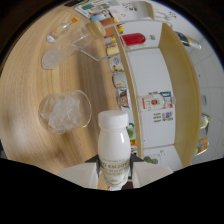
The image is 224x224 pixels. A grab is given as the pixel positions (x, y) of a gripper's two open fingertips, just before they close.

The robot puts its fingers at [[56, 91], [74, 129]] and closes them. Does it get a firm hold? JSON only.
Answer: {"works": true}

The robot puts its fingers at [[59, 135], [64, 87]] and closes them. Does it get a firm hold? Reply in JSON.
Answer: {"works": true}

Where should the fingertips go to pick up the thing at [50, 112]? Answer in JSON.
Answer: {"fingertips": [[60, 87], [70, 136]]}

